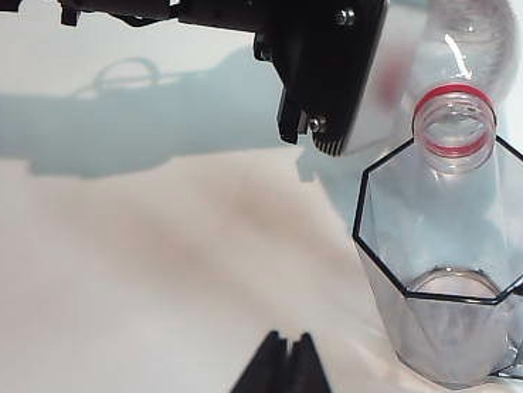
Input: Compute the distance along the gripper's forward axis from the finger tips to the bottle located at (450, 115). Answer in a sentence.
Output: For the fingertips to be even with the bottle located at (450, 115), the arm must advance 0.151 metres.
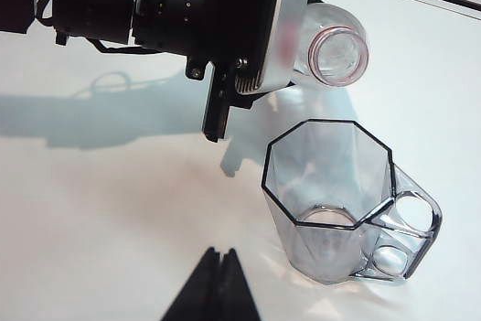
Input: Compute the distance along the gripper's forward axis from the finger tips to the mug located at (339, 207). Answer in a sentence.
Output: For the fingertips to be even with the mug located at (339, 207), the arm must advance 0.189 metres.
